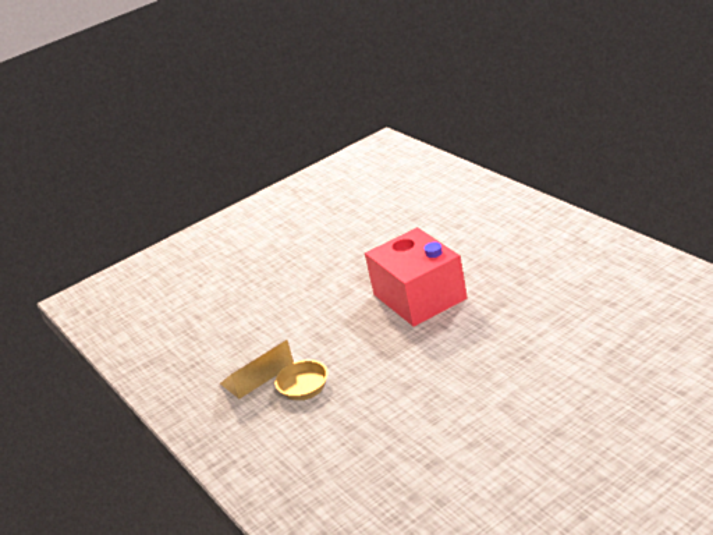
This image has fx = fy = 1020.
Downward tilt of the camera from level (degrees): 33°
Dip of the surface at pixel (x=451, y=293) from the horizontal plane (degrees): 90°
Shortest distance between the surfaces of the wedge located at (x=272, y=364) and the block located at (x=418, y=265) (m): 0.129 m
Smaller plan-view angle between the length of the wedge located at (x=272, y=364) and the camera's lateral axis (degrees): 38°
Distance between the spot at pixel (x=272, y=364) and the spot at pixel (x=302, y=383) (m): 0.041 m
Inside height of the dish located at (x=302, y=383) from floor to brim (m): 0.009 m
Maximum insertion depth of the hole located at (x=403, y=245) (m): 0.011 m
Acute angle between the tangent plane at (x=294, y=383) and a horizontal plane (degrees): 1°
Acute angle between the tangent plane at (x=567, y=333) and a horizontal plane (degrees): 0°
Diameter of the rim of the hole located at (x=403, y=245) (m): 0.026 m
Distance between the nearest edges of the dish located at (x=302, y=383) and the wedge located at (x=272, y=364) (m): 0.011 m
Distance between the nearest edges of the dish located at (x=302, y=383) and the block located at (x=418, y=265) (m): 0.111 m
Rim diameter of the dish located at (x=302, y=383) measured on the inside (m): 0.052 m
